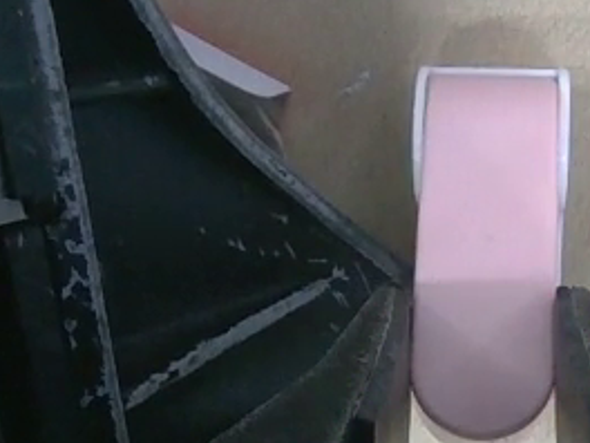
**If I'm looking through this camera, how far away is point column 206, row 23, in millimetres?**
approximately 196 millimetres

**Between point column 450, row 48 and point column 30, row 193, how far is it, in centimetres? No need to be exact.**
approximately 10 centimetres

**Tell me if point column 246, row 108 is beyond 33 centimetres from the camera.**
no

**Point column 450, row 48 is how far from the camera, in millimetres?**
approximately 185 millimetres

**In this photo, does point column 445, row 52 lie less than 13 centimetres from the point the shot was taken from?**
no

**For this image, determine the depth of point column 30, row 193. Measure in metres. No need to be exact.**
approximately 0.11 metres

